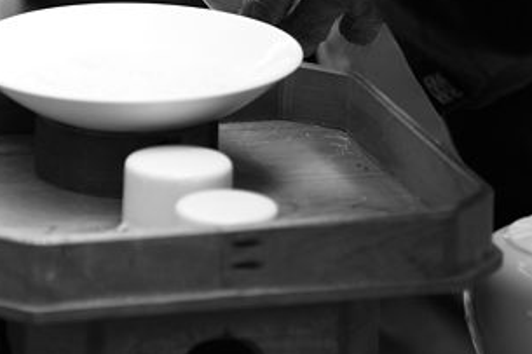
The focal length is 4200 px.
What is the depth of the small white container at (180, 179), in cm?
189.4
